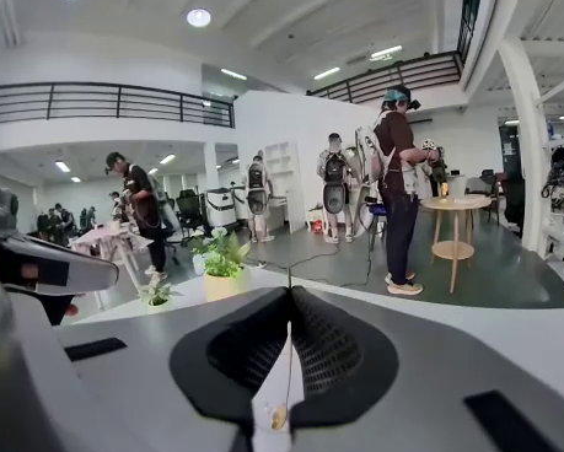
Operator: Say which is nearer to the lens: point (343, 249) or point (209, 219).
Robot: Point (343, 249)
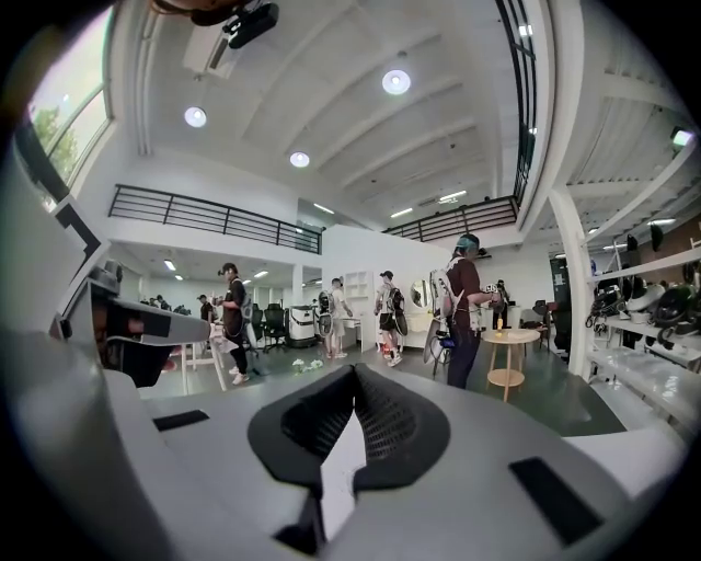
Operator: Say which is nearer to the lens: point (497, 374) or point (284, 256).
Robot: Point (497, 374)
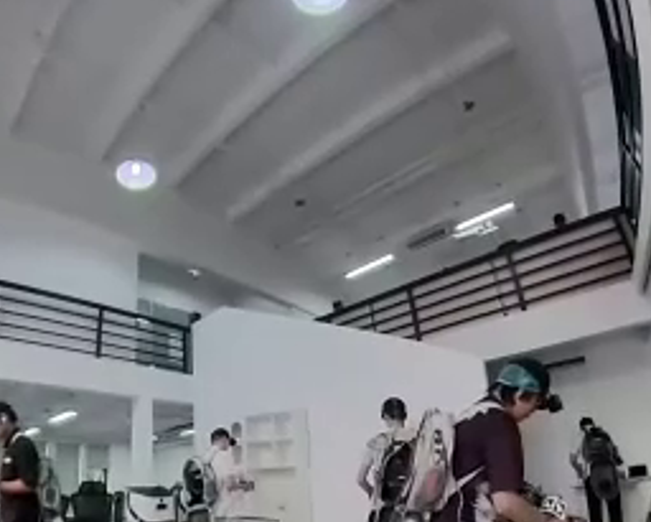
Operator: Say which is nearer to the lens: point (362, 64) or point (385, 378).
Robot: Point (385, 378)
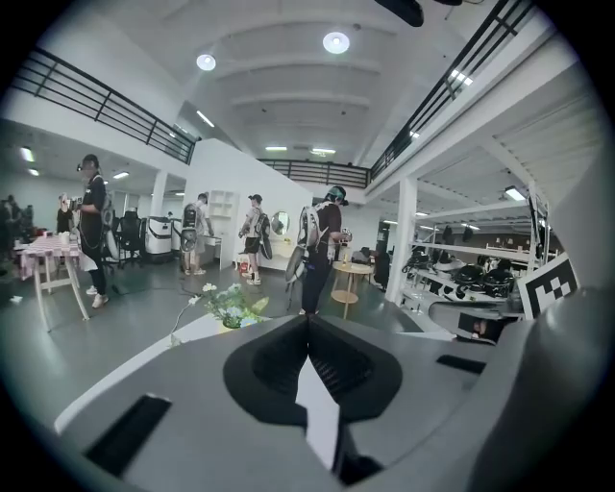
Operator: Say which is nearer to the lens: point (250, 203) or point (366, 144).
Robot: Point (250, 203)
